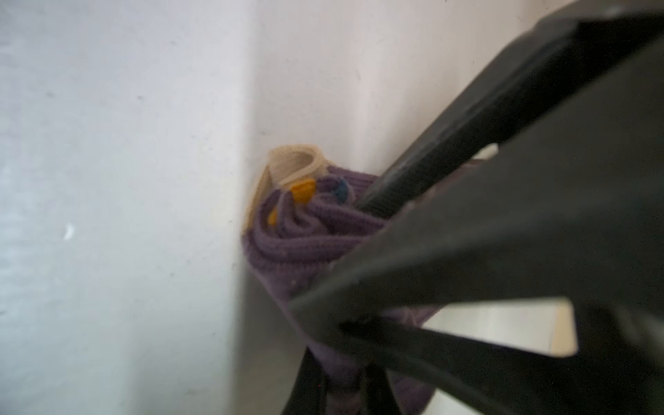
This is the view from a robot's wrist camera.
Query: Could you check if pixel (66, 238) is closer to the camera than 10 cm?
Result: Yes.
Query: which is deeper pixel (154, 107) or pixel (303, 65)
Result: Pixel (303, 65).
Query: Distance, pixel (303, 65) to pixel (240, 317)? Round it.
Result: Approximately 9 cm.
Query: How long would a straight line from pixel (256, 354) to pixel (154, 107) be? Round it.
Result: Approximately 9 cm.
